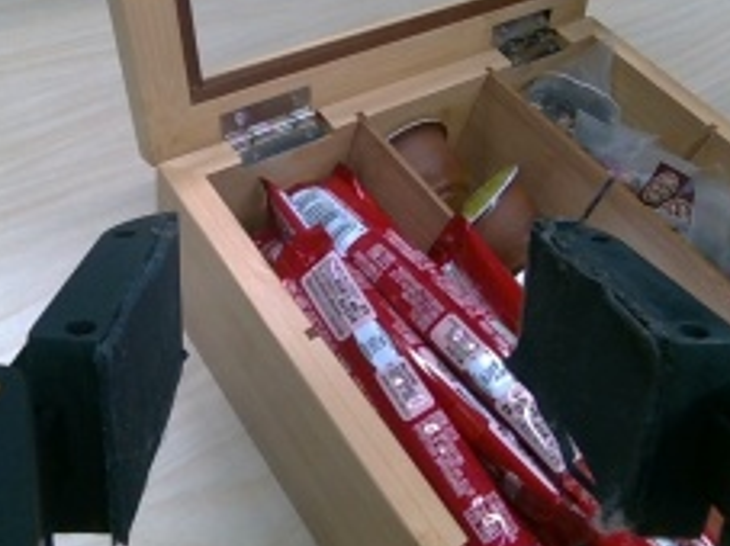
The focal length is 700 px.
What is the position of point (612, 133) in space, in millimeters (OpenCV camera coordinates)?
(102, -59, 299)

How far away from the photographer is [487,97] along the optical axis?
29.9 centimetres

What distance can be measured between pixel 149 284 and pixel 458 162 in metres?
0.228

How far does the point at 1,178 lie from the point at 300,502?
0.640 ft

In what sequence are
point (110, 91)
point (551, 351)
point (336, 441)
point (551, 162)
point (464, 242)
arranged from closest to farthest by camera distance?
point (551, 351), point (336, 441), point (464, 242), point (551, 162), point (110, 91)

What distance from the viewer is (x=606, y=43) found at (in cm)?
32.7

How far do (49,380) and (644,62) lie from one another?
318mm

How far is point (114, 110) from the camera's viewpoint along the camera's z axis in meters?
0.337

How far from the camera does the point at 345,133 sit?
0.261 m

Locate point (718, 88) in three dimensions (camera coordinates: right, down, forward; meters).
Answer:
(0.224, -0.119, 0.461)

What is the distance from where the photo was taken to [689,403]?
0.077 m

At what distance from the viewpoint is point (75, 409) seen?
71mm

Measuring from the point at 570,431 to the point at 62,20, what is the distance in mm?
373

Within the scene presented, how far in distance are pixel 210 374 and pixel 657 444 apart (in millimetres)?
211

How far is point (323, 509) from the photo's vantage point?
0.223m

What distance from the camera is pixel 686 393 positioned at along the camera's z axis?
7.6 centimetres

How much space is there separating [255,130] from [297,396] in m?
0.098

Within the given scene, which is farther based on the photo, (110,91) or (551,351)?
(110,91)

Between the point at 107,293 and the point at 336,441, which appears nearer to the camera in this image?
the point at 107,293

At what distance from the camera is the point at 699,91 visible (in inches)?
17.94

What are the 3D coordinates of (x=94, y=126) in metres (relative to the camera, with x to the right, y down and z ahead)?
(-0.133, -0.072, 0.328)

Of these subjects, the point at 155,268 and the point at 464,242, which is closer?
the point at 155,268

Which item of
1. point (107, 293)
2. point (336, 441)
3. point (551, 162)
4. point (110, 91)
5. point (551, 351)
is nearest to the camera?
point (107, 293)
